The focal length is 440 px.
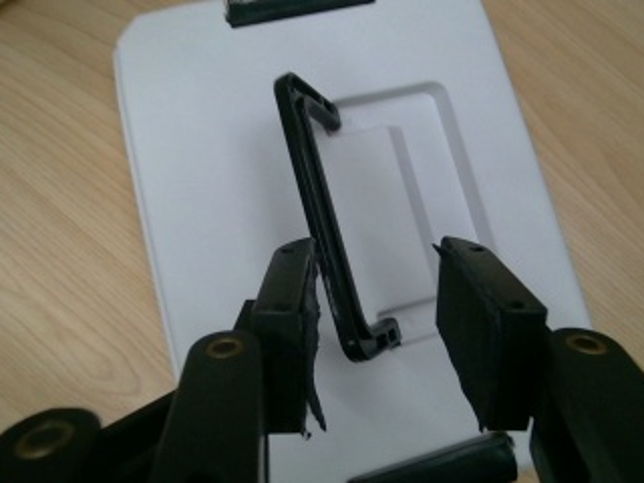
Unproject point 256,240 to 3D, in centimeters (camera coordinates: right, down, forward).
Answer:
(-2.9, 0.0, 19.9)

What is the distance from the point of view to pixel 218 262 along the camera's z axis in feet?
0.645

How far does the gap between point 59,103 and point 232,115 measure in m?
0.084

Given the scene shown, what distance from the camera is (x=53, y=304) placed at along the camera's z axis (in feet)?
0.660

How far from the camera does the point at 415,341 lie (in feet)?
0.628

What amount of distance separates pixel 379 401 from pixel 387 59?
0.533ft

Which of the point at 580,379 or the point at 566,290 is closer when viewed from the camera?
the point at 580,379

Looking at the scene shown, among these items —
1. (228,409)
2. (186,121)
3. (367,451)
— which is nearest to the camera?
(228,409)

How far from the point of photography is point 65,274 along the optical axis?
0.203 m

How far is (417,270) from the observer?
0.665 feet

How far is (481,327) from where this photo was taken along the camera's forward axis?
0.249 feet

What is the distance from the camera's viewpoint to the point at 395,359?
189 mm

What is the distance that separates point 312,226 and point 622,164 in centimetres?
17.9

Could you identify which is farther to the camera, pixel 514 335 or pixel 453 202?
pixel 453 202

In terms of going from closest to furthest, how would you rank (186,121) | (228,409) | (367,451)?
(228,409)
(367,451)
(186,121)

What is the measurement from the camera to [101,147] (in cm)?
21.3

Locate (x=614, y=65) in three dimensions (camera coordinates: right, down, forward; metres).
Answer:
(0.161, -0.097, 0.231)

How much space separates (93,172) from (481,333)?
19.8 centimetres

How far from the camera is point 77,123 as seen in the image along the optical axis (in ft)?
0.702

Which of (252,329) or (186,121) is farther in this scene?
(186,121)

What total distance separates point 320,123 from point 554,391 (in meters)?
0.163

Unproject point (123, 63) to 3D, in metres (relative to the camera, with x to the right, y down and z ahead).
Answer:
(-0.094, -0.085, 0.212)

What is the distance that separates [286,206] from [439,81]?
0.325 ft
